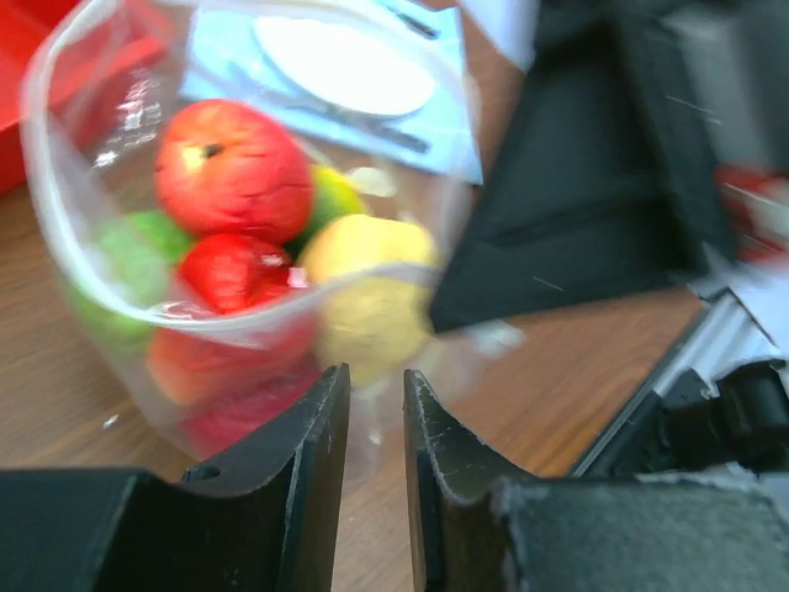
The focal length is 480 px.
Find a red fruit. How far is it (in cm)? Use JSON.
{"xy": [231, 167], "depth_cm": 19.2}
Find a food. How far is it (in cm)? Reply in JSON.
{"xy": [374, 323], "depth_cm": 21.6}
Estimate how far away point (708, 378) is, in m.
0.561
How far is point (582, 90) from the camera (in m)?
0.111
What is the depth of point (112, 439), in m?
0.290
